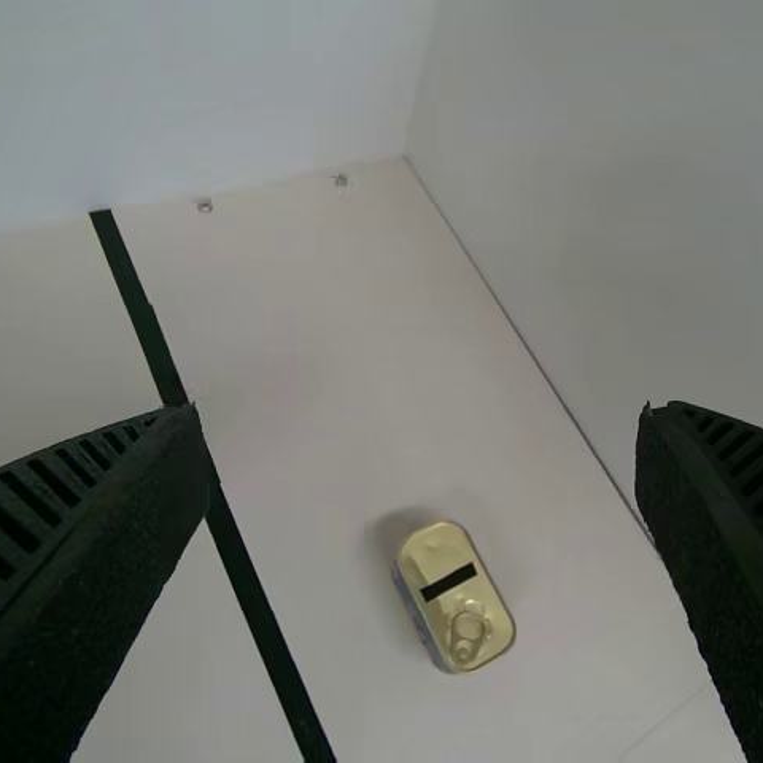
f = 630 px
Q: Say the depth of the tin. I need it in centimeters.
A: 43.4 cm.
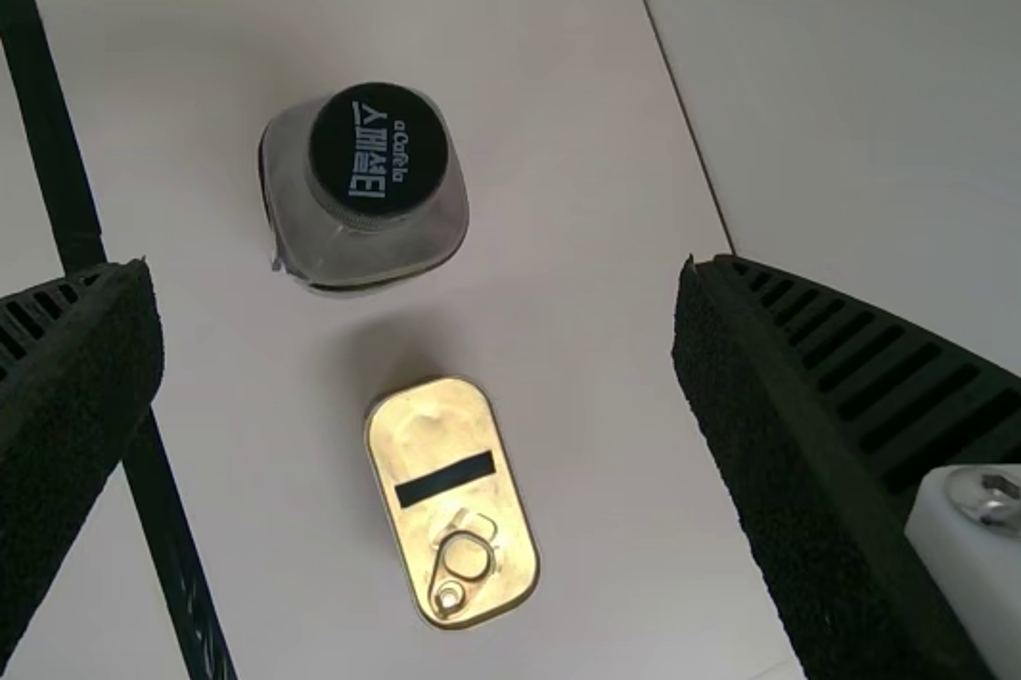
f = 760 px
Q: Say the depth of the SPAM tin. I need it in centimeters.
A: 31.5 cm.
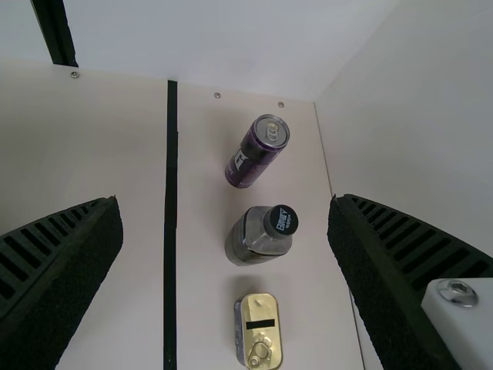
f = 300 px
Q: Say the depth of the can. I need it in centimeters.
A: 43.2 cm.
